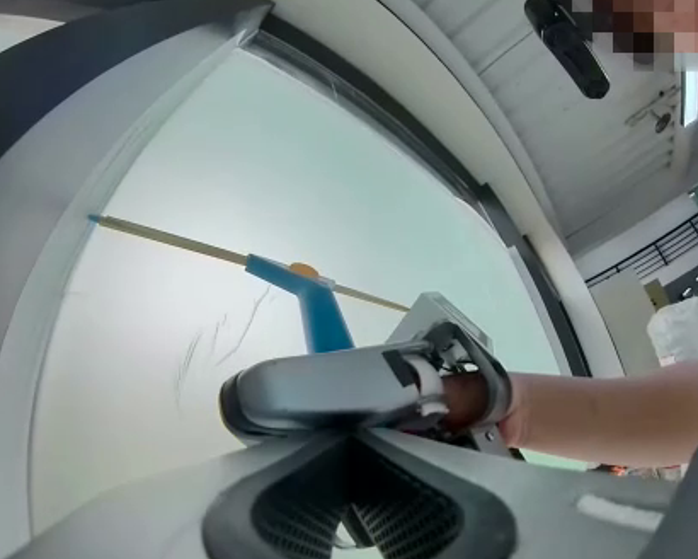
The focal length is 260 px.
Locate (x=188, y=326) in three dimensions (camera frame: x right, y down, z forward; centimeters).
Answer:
(-11.8, 3.3, 16.6)

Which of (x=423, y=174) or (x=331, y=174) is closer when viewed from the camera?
(x=331, y=174)

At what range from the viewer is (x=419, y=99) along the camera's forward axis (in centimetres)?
117.1

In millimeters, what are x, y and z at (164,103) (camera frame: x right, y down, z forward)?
(-194, -193, 211)

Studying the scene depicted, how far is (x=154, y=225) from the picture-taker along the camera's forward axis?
185 mm

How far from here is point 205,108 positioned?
0.999 ft

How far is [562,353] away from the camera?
104.4 centimetres

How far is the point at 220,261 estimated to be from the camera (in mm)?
211

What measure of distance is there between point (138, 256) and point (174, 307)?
0.052 meters

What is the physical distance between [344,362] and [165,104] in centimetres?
32.4

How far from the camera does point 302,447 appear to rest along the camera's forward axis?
0.079m

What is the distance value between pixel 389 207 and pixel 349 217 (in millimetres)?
154

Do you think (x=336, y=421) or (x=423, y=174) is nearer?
(x=336, y=421)

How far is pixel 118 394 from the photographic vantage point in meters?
0.114

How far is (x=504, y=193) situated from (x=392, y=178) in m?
1.600

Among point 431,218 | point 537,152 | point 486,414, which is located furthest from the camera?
point 537,152

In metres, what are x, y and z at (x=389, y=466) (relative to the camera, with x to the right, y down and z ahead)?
(0.013, 0.061, 0.071)

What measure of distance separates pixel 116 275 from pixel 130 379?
7.6cm

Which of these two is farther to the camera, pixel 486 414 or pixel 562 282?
pixel 562 282

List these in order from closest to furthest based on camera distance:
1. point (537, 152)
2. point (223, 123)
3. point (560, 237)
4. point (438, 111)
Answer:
point (223, 123), point (438, 111), point (537, 152), point (560, 237)

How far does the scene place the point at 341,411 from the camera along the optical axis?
0.279ft

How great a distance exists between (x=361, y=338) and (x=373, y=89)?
129.1 cm

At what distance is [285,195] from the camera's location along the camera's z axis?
1.043 ft
